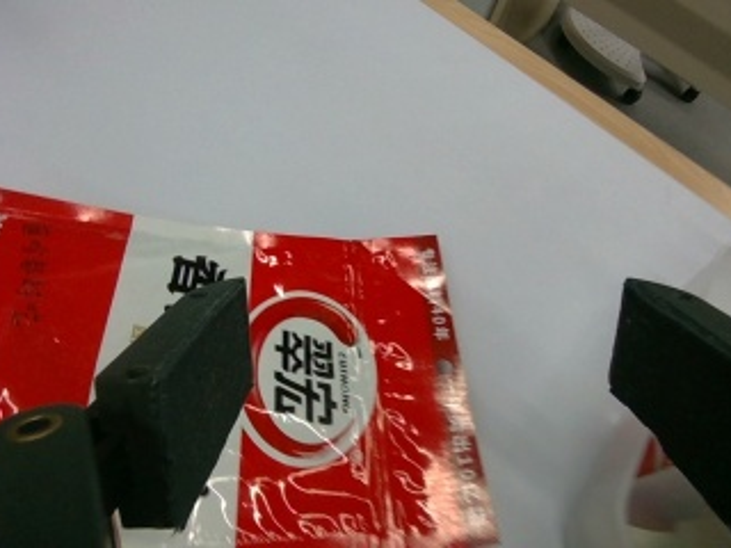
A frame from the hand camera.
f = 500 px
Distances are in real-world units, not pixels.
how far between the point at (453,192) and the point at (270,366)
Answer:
0.171 m
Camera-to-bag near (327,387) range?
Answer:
0.224 m
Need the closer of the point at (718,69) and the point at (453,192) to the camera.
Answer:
the point at (453,192)
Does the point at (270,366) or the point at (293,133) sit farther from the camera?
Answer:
the point at (293,133)
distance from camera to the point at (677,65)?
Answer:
1.212 m
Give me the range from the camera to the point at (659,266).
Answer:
0.335 m
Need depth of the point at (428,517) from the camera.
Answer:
0.199 m
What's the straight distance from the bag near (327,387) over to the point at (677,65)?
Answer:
1.403 m
